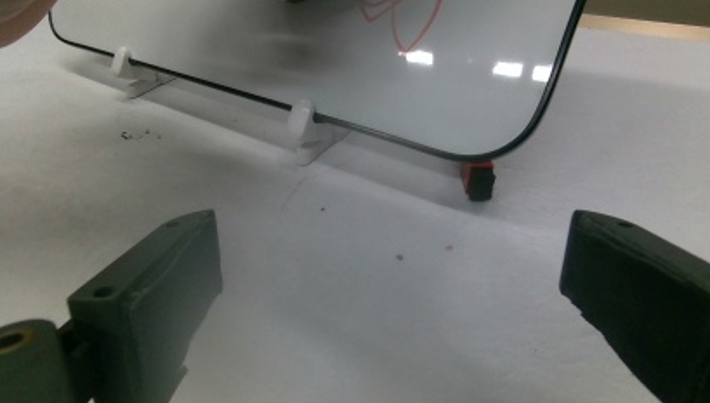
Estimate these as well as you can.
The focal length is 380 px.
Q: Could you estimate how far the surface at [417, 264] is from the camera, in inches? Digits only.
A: 6.2
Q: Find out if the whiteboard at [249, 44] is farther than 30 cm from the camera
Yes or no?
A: no
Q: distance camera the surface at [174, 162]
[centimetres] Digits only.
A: 22.1
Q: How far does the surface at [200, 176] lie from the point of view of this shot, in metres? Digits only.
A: 0.210
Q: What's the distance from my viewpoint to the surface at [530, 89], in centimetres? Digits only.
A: 15.1
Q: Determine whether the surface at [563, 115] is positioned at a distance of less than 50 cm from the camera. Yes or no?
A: yes
